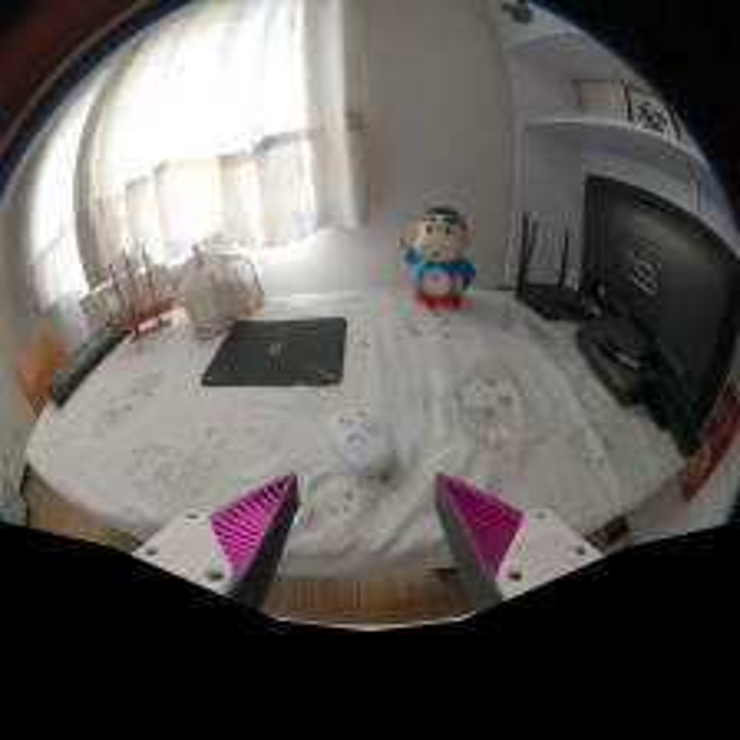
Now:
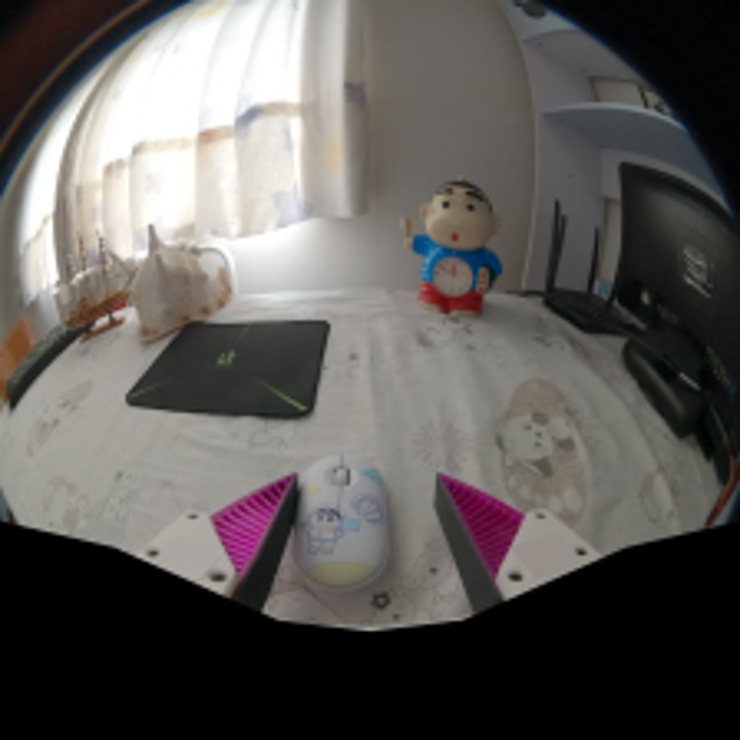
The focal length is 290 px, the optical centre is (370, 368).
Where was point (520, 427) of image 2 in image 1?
[474, 387]
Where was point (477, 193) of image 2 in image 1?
[453, 218]
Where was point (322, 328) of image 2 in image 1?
[341, 323]
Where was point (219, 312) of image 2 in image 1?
[258, 312]
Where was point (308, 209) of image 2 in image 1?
[321, 221]
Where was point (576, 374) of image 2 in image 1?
[528, 353]
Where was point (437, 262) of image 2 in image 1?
[424, 271]
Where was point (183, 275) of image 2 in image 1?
[229, 286]
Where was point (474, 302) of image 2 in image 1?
[453, 300]
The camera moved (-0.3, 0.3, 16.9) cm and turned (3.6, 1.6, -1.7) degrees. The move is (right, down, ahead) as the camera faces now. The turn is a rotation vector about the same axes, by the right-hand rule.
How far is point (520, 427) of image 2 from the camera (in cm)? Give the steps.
Same point in image 1: (474, 387)
Lens distortion: too large to triangulate
Depth by eye ≈ 25.3 cm
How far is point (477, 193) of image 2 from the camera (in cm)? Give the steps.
Same point in image 1: (453, 218)
Lens distortion: too large to triangulate
Depth by eye ≈ 34.9 cm
